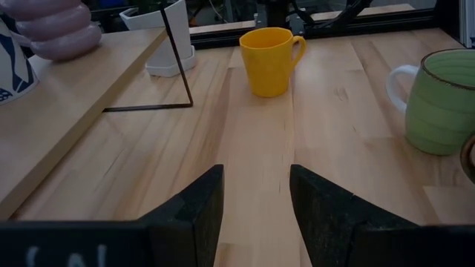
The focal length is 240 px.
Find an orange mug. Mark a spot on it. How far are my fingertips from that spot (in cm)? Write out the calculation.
Where the fingertips would meet: pixel (261, 178), depth ≈ 11.0 cm
Orange mug: pixel (269, 59), depth ≈ 38.0 cm
Ahead = object depth - fingertip depth = 38.0 - 11.0 = 27.0 cm
Right of the fingertips ≈ 3.8 cm
Down from the fingertips ≈ -14.0 cm
Distance = √(ahead² + right² + down²) = √(27.0² + 3.8² + (-14.0)²) = 30.7 cm
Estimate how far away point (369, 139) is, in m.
0.332
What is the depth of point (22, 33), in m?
0.288
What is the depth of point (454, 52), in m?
0.272
